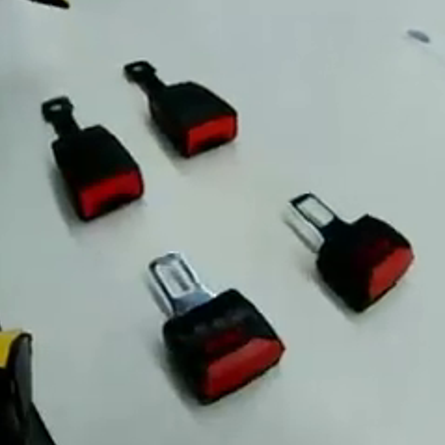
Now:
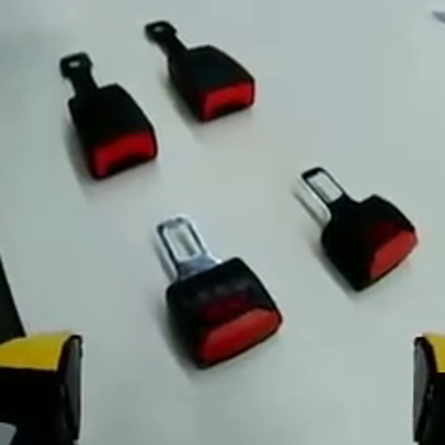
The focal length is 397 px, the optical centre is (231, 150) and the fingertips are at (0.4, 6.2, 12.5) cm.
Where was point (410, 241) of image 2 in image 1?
[407, 257]
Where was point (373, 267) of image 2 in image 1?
[371, 287]
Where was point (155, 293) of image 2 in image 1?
[151, 331]
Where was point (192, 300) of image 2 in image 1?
[190, 335]
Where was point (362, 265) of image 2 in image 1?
[360, 286]
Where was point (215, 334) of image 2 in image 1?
[215, 367]
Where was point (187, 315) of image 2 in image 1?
[185, 351]
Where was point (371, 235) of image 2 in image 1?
[367, 255]
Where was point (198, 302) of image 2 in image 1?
[196, 337]
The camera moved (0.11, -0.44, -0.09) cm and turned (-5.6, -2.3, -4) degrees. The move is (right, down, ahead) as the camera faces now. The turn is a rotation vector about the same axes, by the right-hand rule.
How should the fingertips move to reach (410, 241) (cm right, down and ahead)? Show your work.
Same point in image 1: (407, 257)
Lens distortion: too large to triangulate
Depth ≈ 23.5 cm
Right of the camera ≈ 11.7 cm
Down from the camera ≈ 5.9 cm
Offset = (right, down, depth) - fingertips = (11.7, 5.9, 23.5) - (0.4, 6.2, 12.5) = (11.3, -0.3, 11.0) cm
Would the fingertips close on that exact spot? no
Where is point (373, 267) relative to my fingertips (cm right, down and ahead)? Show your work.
Same point in image 1: (371, 287)
Lens distortion: too large to triangulate
Depth ≈ 22.3 cm
Right of the camera ≈ 8.7 cm
Down from the camera ≈ 7.1 cm
Offset = (right, down, depth) - fingertips = (8.7, 7.1, 22.3) - (0.4, 6.2, 12.5) = (8.3, 0.9, 9.8) cm
Would the fingertips close on that exact spot? no
